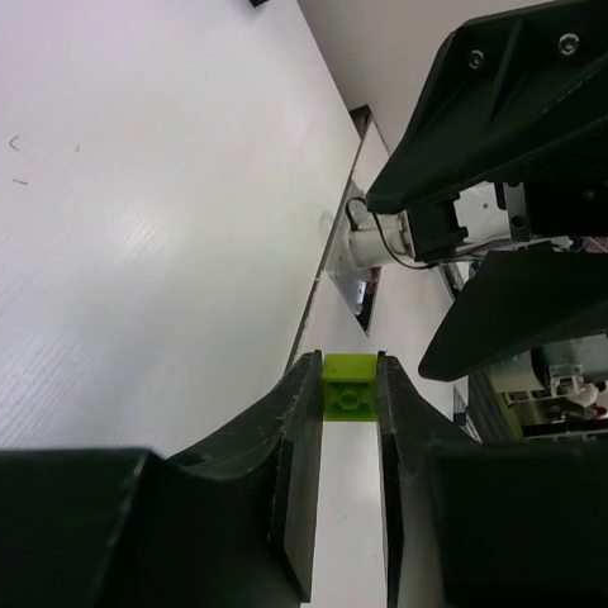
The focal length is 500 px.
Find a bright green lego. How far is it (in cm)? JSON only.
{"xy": [348, 374], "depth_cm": 13.9}
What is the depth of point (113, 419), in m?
0.306
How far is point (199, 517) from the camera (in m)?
0.046
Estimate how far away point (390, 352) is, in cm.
75.0
